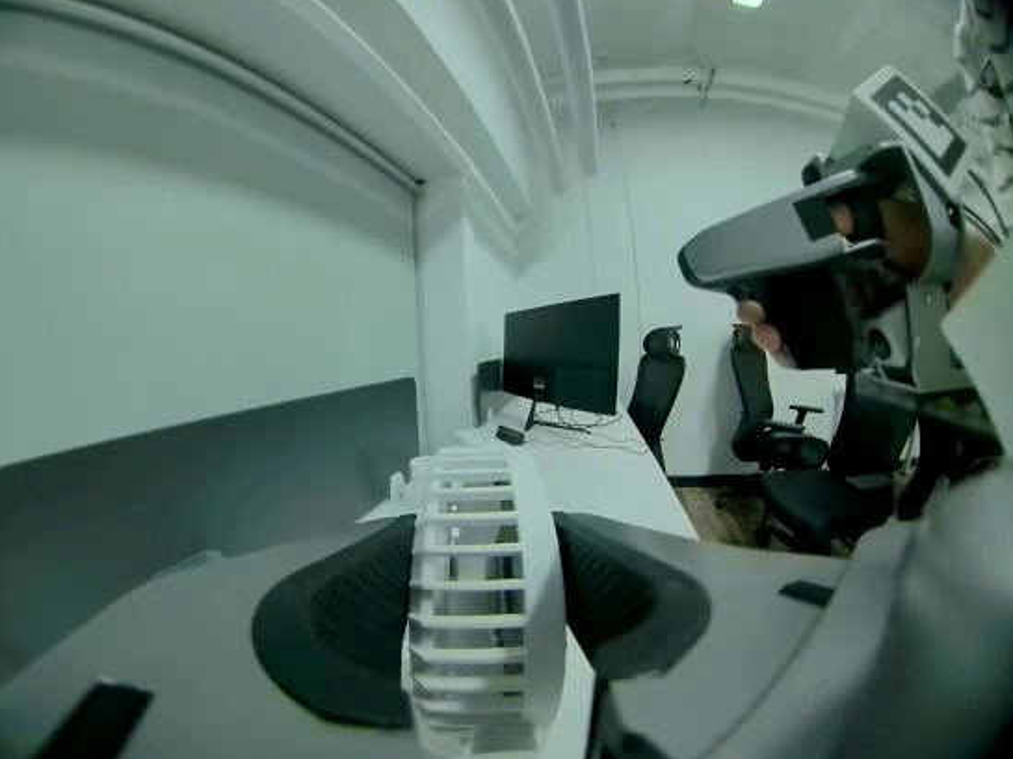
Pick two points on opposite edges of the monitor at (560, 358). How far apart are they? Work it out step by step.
Actual span ≈ 36.0 cm
Edges: (558, 406), (563, 303)
Span in pixels = √((563 − 558)² + (406 − 303)²) = 103 px
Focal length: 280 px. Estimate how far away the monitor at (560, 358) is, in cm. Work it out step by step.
Distance from the camera = focal length × actual span / span in pixels = 280 × 36.0 / 103 = 97.9 cm
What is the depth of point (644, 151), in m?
1.59
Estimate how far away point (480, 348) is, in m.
1.17
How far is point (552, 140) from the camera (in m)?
1.02
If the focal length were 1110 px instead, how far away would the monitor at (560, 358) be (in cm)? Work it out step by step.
Distance from the camera = focal length × actual span / span in pixels = 1110 × 36.0 / 103 = 388.0 cm
